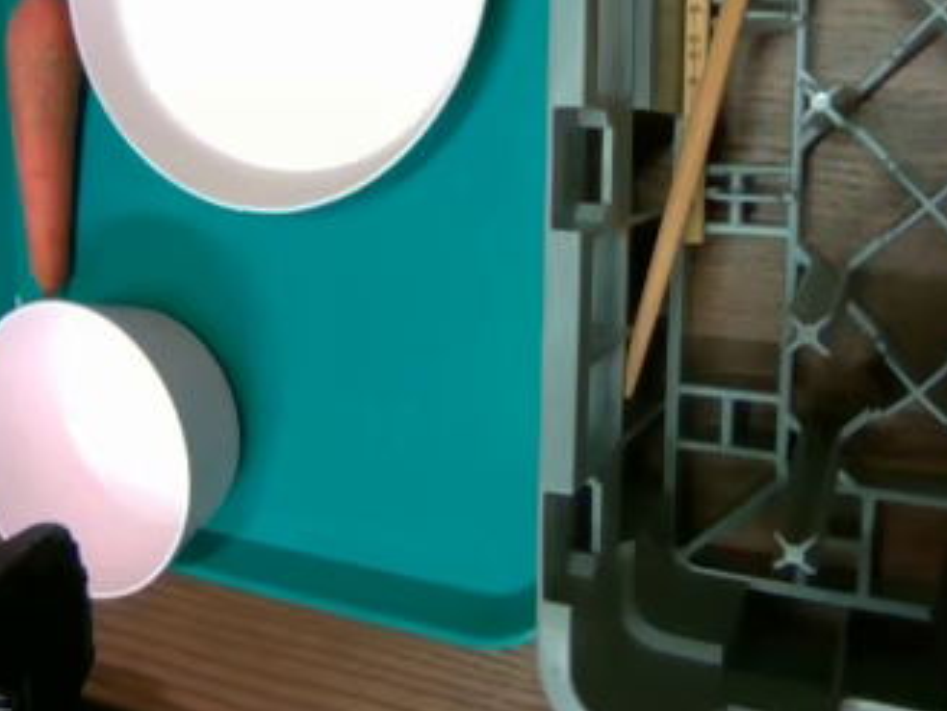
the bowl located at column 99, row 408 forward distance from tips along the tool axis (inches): 10.7
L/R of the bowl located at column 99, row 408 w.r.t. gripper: left
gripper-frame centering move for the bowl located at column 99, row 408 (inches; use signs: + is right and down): [-7.3, 6.7]
